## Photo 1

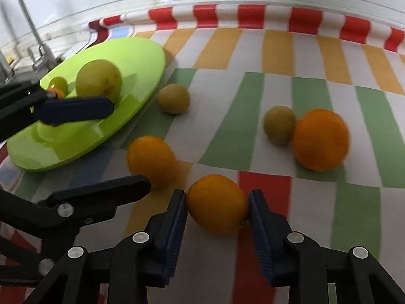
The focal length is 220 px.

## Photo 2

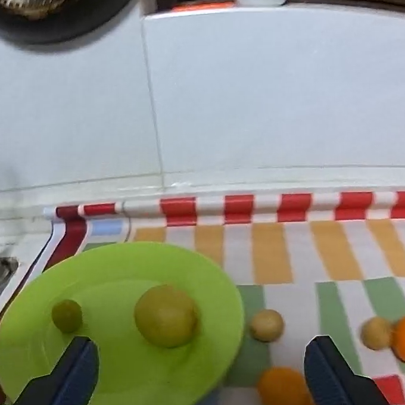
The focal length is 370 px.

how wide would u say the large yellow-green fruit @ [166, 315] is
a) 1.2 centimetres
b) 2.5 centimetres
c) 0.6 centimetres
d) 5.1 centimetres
d
